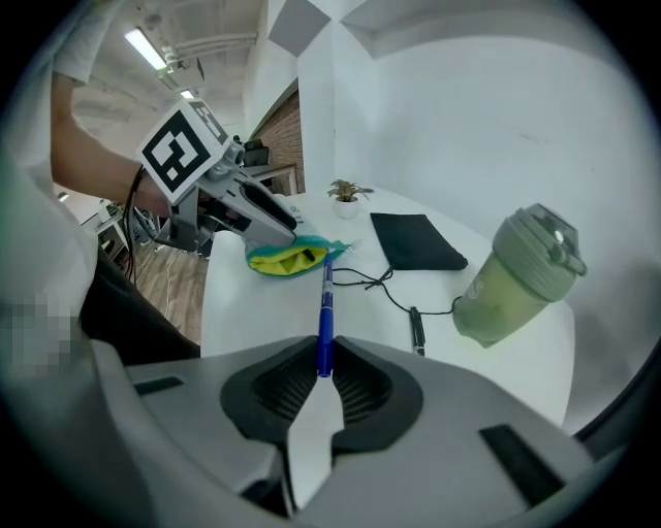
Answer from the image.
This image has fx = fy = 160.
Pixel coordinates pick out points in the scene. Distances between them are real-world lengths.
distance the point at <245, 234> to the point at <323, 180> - 71 cm.
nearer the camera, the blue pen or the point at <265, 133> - The blue pen.
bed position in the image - Bed not visible.
